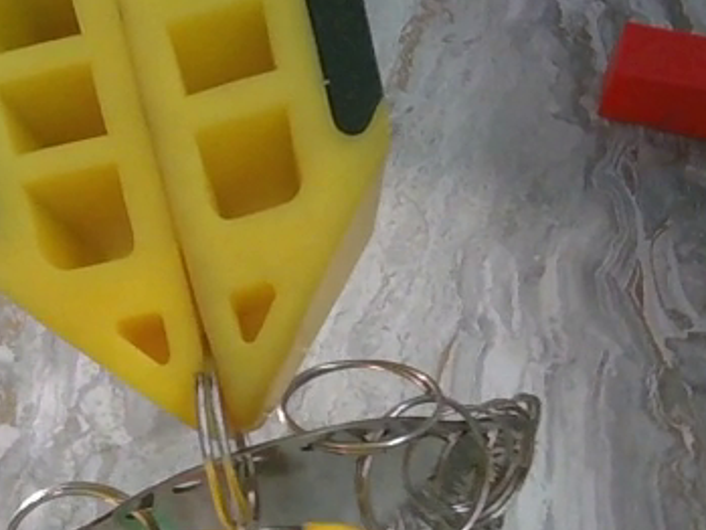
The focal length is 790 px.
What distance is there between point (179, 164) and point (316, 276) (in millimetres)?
19

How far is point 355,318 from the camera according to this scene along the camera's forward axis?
0.307 meters

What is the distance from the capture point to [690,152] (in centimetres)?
35.0

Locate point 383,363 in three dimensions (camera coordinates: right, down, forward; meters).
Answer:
(0.010, 0.036, 0.292)

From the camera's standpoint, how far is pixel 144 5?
0.081m

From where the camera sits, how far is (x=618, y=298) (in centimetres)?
31.5

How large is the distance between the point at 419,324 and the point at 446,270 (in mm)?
27

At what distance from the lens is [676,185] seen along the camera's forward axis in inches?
13.44

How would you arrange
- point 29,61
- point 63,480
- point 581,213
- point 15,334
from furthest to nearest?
point 581,213 → point 15,334 → point 63,480 → point 29,61

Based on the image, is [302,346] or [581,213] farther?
[581,213]

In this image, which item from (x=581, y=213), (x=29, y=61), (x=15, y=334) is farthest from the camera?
(x=581, y=213)

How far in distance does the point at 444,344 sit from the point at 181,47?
23.2 centimetres

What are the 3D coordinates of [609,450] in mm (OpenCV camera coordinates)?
(89, 65, 286)

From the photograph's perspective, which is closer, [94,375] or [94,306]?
[94,306]

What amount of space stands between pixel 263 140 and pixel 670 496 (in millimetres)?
241

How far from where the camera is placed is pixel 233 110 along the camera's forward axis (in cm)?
8.4

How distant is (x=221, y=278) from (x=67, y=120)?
0.026 metres

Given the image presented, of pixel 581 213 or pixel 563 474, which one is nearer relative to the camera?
pixel 563 474

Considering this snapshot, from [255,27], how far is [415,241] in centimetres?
24.3

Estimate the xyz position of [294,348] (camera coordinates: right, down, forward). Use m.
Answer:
(-0.007, 0.010, 0.092)

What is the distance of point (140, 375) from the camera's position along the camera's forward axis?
86mm

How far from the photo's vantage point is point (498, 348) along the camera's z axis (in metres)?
0.303

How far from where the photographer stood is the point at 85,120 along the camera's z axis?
89 millimetres
